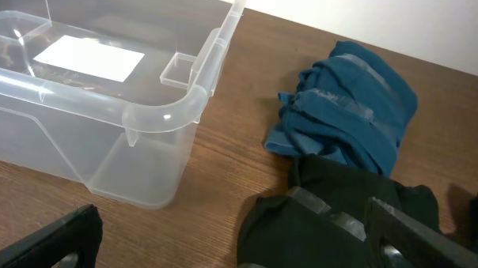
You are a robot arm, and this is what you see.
To center the gripper on the container at (99,54), go left or right?
(1) right
(2) left
Answer: 2
Tell me whether the jaws would still fall short of the container at (99,54) once pushed 17 cm along their axis.
(1) No
(2) Yes
Answer: 2
Gripper frame: the container at (99,54)'s up/down offset from the tool axis?
Answer: Up: 1.0 cm.
